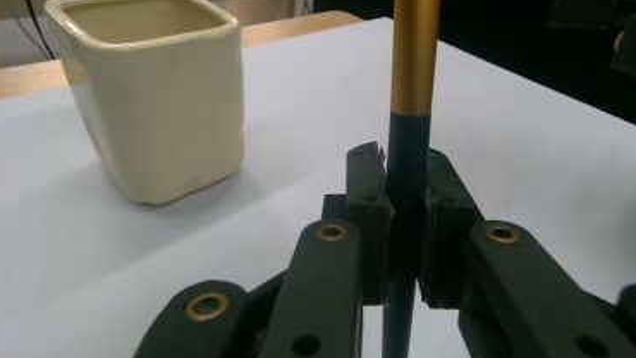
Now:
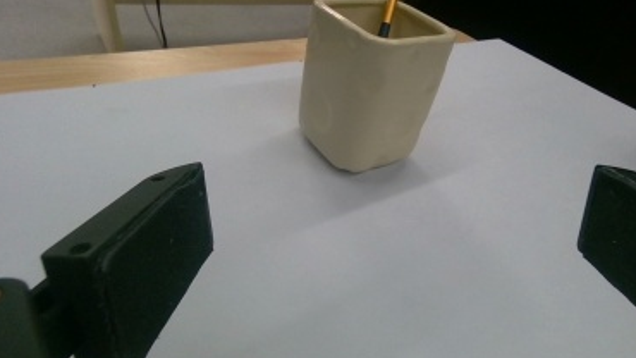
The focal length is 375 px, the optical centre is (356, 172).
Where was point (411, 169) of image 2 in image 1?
[243, 186]
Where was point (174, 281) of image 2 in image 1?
on the gripper
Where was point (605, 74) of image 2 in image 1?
[513, 40]
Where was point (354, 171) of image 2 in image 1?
[159, 202]
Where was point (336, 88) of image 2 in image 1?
[94, 110]
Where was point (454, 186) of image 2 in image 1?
[293, 199]
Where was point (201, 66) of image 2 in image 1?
[6, 91]
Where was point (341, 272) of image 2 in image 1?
[109, 345]
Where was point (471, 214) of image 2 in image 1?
hidden
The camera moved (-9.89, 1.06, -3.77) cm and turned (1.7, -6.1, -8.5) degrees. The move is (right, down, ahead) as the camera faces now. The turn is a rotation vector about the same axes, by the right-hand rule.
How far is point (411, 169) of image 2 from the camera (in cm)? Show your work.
In image 1: (243, 186)
Lens distortion: small
With the camera's turn undone = (243, 186) rotated by (-1.7, 6.1, 8.5) degrees = (284, 183)
Parallax in x = 284 − 411 = -127 px
Pixels from centre = 284 − 356 = -72 px
Depth = (focal length × move right − pixels from centre × move ahead) ÷ parallax = (375 × (-9.89) − (-72) × (-3.77)) ÷ (-127) = (-3708.75 − 271.44) ÷ (-127) = -3980.19 ÷ (-127) = 31.3 cm
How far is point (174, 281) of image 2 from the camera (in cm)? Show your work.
In image 1: it moves with the camera, so can't triangulate
Estimated depth ≈ 7.7 cm
